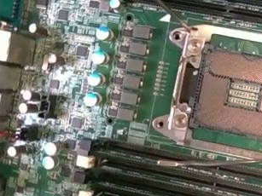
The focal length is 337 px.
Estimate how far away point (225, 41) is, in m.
0.208
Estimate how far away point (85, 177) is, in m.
0.201
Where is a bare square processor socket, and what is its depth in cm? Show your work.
Pixel: (240, 93)
Endpoints: (237, 133), (250, 55)
Apparent size = √((250 - 237)² + (133 - 55)²) = 79 px
Physical size ≈ 4.9 cm
Distance = focal length × physical size / apparent size = 337 × 4.9 / 79 = 20.9 cm
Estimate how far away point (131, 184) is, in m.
0.213
